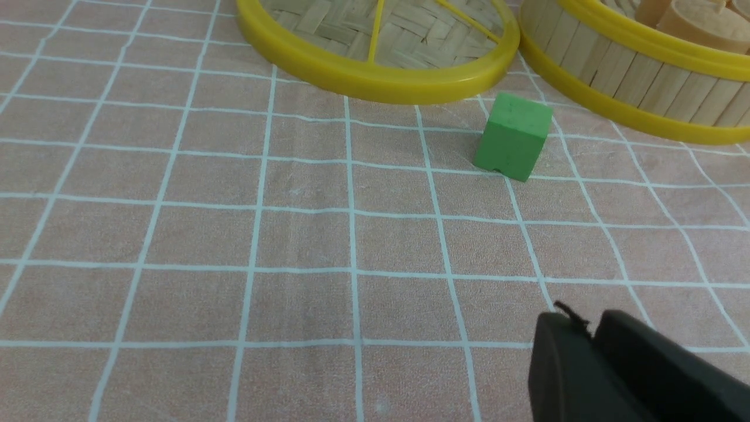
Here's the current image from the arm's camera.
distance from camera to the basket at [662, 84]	0.344 metres
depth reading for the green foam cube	0.289 metres
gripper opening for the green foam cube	0.033 metres
